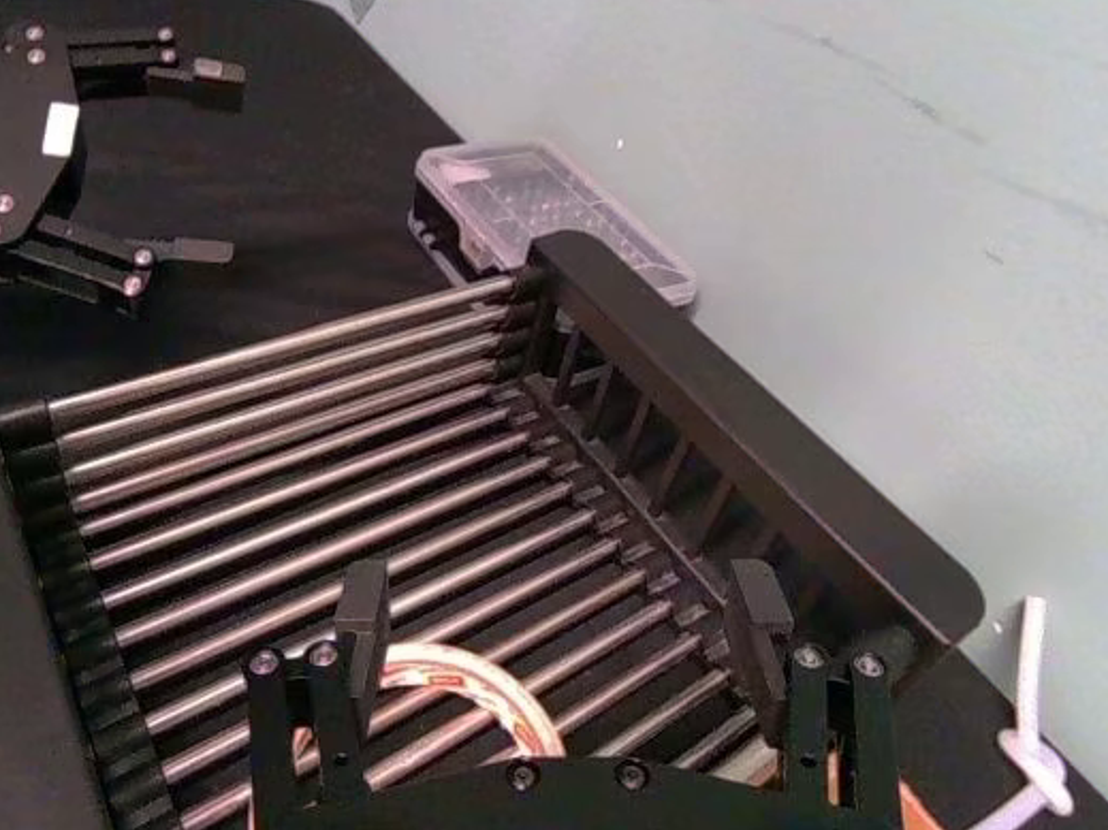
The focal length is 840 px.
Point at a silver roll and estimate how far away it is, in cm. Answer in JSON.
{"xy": [86, 406], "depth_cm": 26.4}
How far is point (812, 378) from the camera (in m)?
0.383
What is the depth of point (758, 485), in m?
0.280
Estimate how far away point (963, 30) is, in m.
0.291
